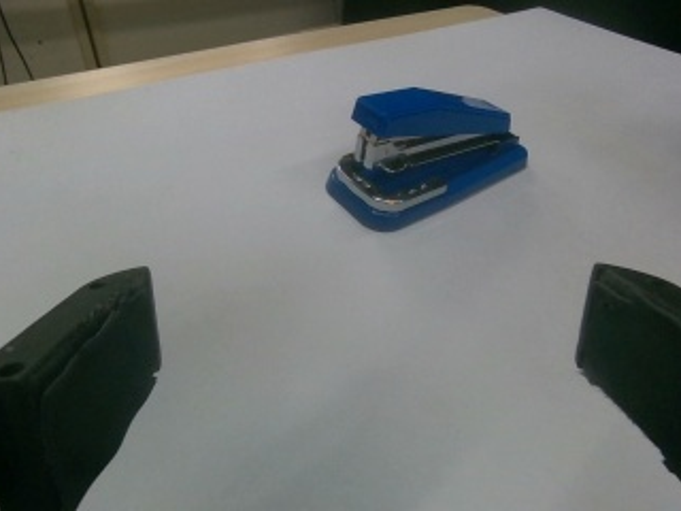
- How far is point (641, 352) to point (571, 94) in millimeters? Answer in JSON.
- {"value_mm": 390}
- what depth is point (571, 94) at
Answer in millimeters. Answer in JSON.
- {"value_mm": 404}
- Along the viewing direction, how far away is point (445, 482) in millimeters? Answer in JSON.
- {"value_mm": 161}
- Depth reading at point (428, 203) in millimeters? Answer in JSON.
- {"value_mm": 260}
